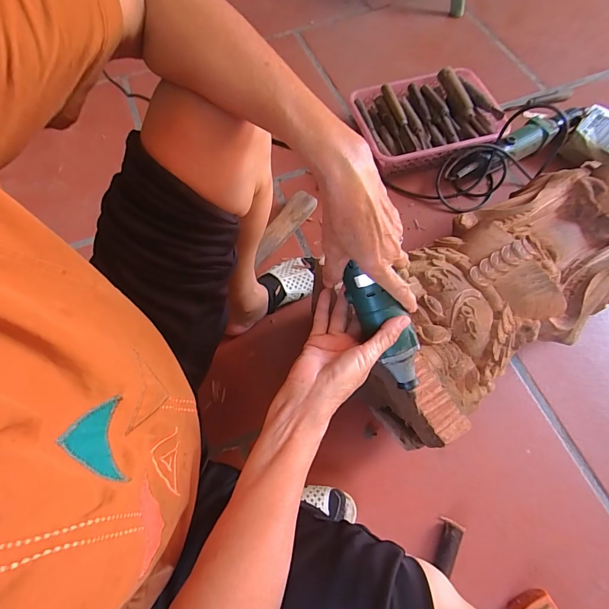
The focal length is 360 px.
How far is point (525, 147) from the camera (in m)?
0.802
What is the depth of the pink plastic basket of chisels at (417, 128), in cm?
84.8
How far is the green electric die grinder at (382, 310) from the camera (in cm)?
40.2
